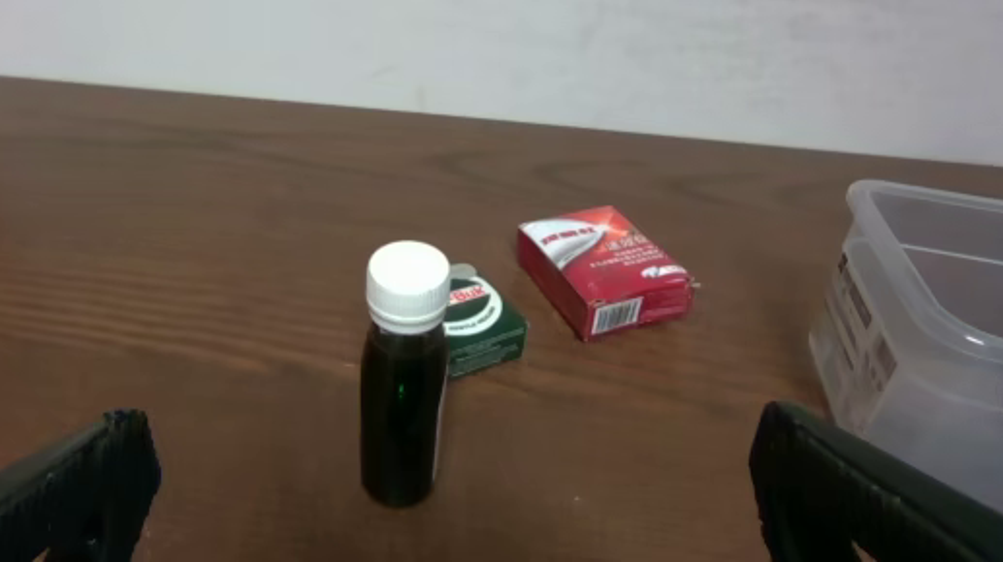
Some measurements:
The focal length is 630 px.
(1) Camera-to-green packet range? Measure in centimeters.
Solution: It's about 32.4 centimeters away.
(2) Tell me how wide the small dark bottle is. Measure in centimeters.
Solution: Something like 3.0 centimeters.
